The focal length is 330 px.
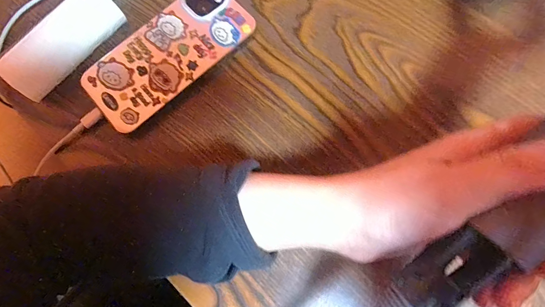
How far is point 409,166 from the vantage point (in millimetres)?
165

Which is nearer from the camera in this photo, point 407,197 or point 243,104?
point 407,197

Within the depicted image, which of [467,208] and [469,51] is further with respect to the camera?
[469,51]

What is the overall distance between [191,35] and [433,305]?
241 millimetres

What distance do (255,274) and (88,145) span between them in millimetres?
167

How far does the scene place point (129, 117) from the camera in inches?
9.74

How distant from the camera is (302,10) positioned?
0.28m

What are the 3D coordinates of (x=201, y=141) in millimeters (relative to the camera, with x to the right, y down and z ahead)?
(-57, -10, 254)

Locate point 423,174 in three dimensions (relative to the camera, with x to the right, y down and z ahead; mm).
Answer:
(68, 9, 159)

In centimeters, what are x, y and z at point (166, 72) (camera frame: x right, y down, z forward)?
(-8.7, -6.6, 25.6)

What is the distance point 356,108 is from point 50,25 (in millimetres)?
252

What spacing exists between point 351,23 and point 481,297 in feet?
0.69

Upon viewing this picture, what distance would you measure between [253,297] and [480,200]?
15.4cm

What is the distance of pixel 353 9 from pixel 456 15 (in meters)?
0.08

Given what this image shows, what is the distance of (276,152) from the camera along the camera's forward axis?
253 mm

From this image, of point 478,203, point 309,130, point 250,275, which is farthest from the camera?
point 309,130

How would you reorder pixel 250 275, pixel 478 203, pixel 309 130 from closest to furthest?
1. pixel 478 203
2. pixel 250 275
3. pixel 309 130

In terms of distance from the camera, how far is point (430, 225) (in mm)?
155

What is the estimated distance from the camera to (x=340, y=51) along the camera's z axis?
0.893 feet

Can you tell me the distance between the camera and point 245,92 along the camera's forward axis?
0.26m

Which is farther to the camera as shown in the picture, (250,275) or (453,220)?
(250,275)

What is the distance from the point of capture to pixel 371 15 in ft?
0.92

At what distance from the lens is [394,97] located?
265 mm
